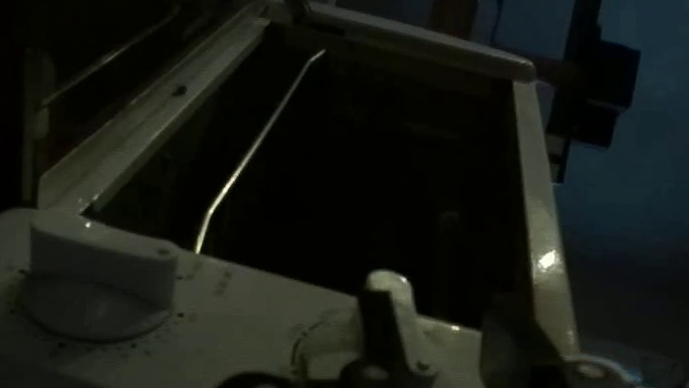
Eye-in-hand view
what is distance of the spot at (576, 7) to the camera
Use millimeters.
707 mm
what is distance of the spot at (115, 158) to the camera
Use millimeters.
266 mm
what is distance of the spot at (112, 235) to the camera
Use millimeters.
183 mm
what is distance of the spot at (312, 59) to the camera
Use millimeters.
462 mm
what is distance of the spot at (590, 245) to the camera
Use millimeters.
2784 mm
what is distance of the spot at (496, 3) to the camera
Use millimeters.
678 mm
